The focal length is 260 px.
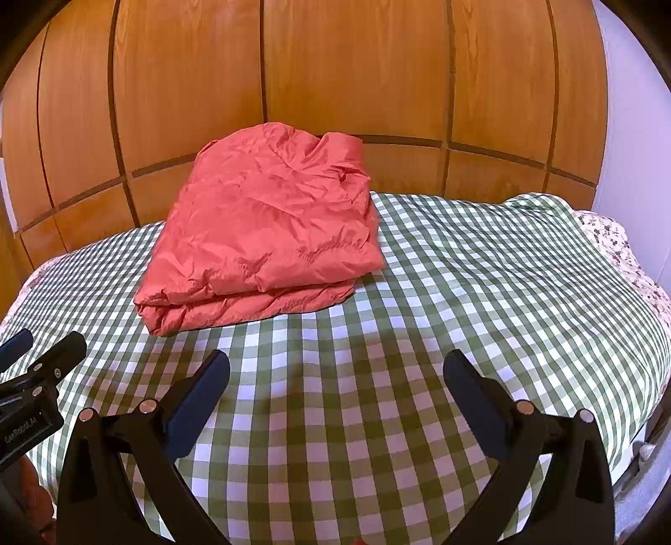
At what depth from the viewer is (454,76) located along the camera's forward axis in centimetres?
36.4

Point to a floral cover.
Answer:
[604, 235]

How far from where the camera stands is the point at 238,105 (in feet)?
1.281

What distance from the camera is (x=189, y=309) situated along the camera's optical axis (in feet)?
0.791

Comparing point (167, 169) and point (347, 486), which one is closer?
point (347, 486)

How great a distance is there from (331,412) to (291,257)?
0.461 ft

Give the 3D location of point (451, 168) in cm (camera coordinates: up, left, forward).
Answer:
(27.0, -29.4, 52.5)

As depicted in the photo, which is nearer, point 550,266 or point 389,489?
point 389,489

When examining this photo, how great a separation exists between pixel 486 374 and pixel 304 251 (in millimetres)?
211

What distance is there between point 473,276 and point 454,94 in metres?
0.409

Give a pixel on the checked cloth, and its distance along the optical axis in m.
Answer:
(482,273), 0.326 m

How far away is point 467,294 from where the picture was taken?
0.283m

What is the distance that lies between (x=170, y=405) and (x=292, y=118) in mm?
505

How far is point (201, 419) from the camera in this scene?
0.078 metres

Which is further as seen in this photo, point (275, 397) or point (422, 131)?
point (422, 131)

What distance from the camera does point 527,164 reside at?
511mm

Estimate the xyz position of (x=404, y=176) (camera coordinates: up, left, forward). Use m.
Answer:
(0.239, -0.171, 0.534)

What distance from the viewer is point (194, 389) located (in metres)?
0.079

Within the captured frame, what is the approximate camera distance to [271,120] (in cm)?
42.2

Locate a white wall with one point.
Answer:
(629,126)
